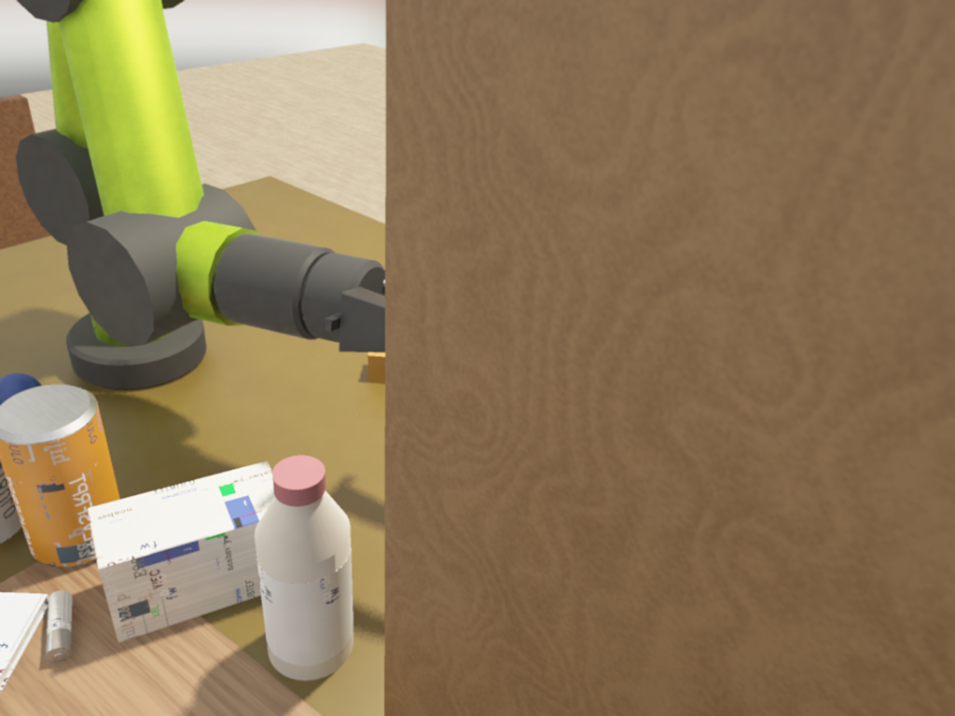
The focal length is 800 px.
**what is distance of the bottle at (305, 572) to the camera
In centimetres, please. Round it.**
47

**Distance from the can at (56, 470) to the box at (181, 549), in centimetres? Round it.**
10

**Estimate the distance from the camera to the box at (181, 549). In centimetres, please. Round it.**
52

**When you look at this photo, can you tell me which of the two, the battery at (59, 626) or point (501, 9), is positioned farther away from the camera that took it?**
battery at (59, 626)

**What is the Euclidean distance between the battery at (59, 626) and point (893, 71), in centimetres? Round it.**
56

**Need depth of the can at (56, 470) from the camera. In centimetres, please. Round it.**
53

